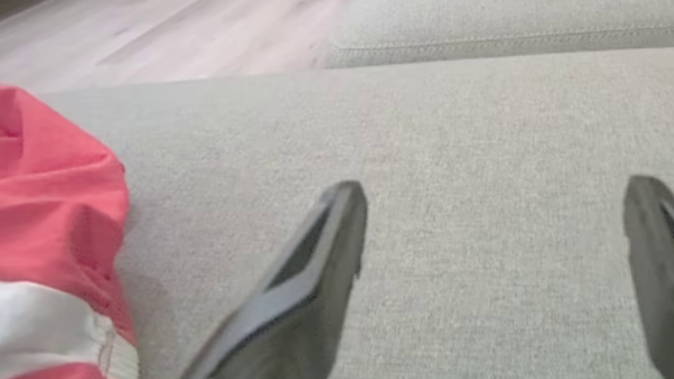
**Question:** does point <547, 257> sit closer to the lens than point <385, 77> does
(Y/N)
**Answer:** Y

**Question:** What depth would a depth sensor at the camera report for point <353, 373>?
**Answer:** 229 millimetres

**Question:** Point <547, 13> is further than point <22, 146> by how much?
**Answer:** 303 millimetres

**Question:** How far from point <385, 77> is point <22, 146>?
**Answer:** 234 millimetres

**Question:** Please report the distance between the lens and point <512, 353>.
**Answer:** 216 millimetres

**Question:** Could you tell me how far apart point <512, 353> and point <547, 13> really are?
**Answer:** 471 millimetres

